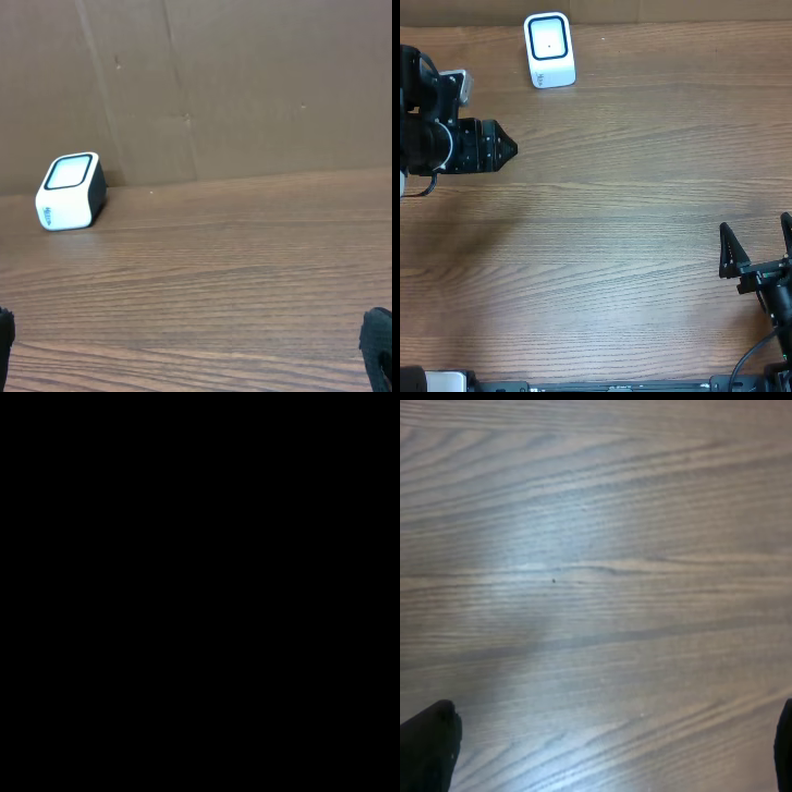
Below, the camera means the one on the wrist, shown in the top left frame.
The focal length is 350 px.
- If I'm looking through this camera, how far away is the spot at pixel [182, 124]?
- 0.621 meters.
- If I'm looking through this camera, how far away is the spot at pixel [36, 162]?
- 0.730 meters.
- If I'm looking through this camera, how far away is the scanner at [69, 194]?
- 0.548 meters.
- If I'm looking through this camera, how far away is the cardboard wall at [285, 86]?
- 0.556 meters.
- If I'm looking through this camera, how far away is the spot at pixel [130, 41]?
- 0.574 meters.
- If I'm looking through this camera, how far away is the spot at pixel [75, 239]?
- 0.535 meters.
